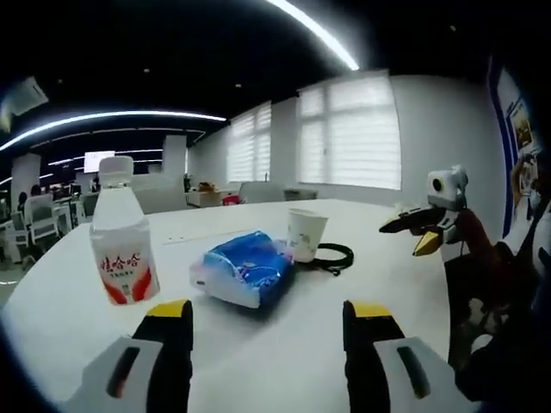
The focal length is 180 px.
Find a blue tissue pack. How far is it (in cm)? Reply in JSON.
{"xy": [245, 268], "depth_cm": 21.3}
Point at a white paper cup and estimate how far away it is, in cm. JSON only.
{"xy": [306, 234], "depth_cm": 29.5}
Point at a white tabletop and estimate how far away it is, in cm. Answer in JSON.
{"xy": [301, 344], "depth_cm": 15.3}
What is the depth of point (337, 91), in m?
2.210
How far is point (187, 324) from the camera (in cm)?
7.8
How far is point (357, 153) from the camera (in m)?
2.226
